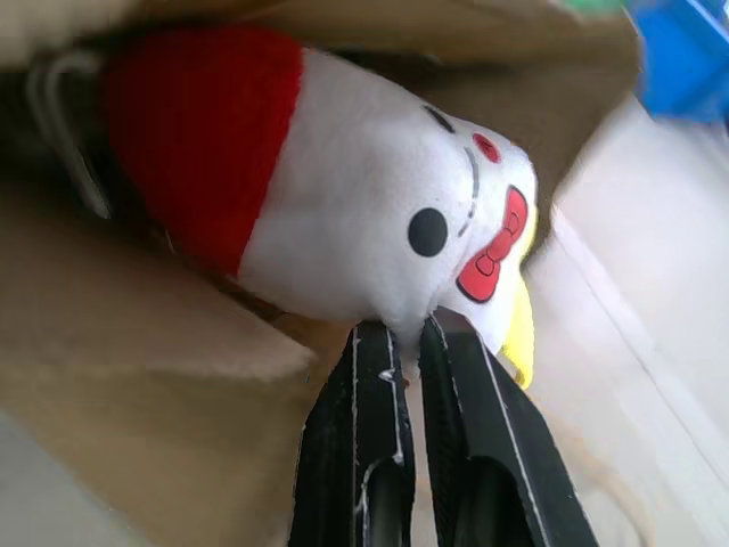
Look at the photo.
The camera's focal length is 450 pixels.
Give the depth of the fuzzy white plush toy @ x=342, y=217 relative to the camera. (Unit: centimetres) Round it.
8 cm or so.
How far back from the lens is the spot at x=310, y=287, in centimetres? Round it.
The depth is 9 cm.
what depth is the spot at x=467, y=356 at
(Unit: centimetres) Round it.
7 cm or so.
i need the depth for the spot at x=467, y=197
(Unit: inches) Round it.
About 4 in from the camera.
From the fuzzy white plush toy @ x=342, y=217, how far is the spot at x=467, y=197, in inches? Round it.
Approximately 1 in.
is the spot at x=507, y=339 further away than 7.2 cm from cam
Yes
